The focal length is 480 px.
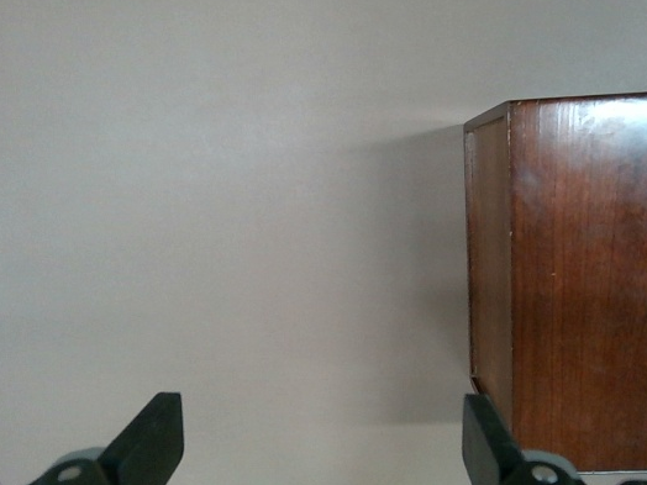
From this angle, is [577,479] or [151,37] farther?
[151,37]

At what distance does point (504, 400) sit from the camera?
45.8 cm

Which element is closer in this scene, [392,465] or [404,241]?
[404,241]

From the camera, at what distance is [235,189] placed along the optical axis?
0.649m

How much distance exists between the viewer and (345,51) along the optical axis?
604 mm

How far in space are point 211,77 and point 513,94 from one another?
1.272 feet

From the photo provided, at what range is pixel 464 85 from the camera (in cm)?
59.3

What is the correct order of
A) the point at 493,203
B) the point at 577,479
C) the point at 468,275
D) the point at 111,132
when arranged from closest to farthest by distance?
the point at 577,479 < the point at 493,203 < the point at 468,275 < the point at 111,132

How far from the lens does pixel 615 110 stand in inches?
15.08

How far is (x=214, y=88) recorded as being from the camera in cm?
63.2

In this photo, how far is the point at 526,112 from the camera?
15.39 inches

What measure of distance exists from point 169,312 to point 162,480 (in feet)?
1.873

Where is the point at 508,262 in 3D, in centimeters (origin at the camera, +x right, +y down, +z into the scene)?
(16.6, 1.8, 42.2)

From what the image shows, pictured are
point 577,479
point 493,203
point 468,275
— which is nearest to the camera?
point 577,479

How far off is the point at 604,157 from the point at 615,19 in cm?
29.1

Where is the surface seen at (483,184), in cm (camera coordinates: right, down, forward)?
(17.3, -6.3, 50.7)

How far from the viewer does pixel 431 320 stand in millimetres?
642

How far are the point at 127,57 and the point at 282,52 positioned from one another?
205 mm

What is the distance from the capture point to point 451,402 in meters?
0.655

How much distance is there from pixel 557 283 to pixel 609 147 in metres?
0.123

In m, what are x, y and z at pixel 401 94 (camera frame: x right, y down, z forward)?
(0.100, -0.189, 0.604)

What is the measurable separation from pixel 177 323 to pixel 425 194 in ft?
1.273

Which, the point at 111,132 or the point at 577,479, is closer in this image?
the point at 577,479
